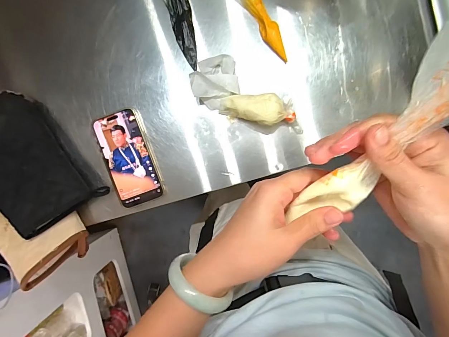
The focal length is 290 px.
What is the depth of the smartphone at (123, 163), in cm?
48.5
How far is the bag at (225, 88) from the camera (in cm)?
46.2
